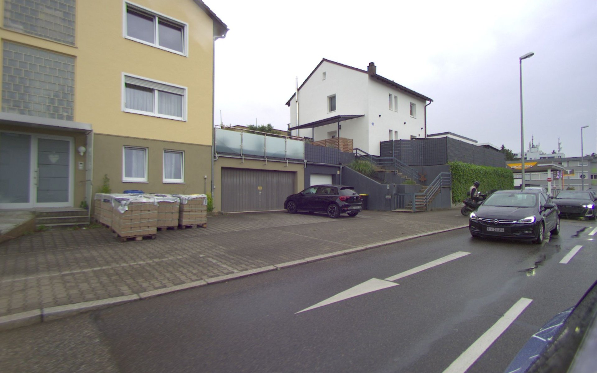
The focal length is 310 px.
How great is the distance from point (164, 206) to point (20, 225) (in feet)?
10.6

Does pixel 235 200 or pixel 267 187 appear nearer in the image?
pixel 235 200

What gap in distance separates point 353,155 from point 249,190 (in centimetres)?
893

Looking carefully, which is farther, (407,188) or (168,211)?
(407,188)

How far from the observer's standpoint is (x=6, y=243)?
6.76m

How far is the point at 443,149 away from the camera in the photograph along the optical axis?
21.3 meters

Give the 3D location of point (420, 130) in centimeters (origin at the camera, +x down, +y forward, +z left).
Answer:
(-452, 2770, -1135)

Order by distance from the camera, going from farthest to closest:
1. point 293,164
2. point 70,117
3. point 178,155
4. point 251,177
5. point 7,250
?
point 293,164, point 251,177, point 178,155, point 70,117, point 7,250

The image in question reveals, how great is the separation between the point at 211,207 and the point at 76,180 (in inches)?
199

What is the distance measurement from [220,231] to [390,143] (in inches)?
671

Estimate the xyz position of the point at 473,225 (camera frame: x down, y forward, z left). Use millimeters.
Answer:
(1238, 9369, -5439)

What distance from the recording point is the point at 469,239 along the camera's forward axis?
8816mm

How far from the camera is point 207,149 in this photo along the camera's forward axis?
1417 cm

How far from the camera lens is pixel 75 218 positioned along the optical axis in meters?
8.91

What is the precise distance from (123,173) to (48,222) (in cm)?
375

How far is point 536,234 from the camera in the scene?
828 cm

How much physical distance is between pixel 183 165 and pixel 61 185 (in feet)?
14.3

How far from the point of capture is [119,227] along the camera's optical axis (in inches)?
302

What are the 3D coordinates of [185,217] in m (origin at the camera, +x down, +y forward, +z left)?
(1.01, 9.45, 3.35)

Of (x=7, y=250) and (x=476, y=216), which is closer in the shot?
(x=7, y=250)

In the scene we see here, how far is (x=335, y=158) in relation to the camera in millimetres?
20441

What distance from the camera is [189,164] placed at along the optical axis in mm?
13594

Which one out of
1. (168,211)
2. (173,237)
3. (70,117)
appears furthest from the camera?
(70,117)
